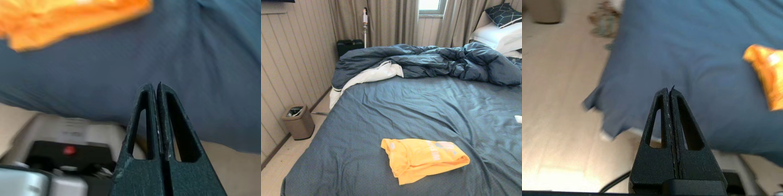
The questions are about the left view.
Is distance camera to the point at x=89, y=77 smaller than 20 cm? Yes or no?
No.
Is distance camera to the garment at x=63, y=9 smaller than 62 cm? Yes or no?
Yes.
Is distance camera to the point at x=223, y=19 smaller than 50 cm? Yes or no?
Yes.
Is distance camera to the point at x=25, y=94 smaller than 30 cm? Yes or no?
No.
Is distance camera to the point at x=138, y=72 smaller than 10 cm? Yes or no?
No.
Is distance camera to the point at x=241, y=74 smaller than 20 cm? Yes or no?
No.
